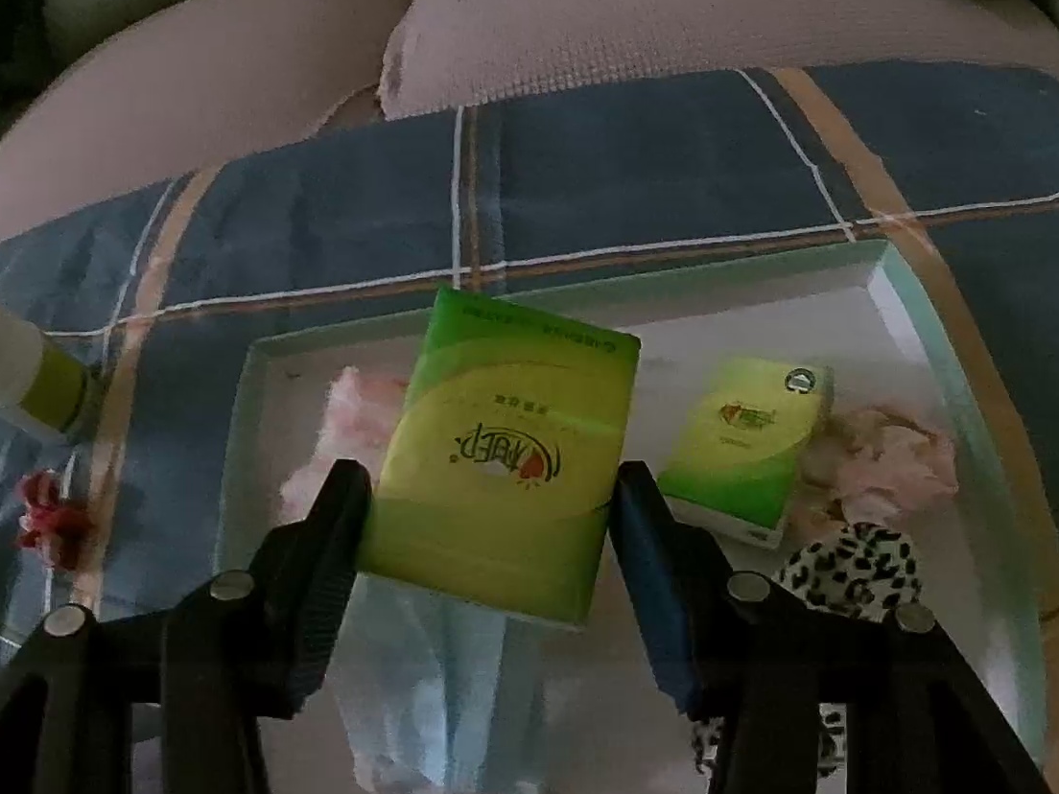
| the green tissue pack located at 490,505 physical width | 44 mm |
| deeper of the cloth located at 570,180 and the green tissue pack located at 490,505 | the cloth |
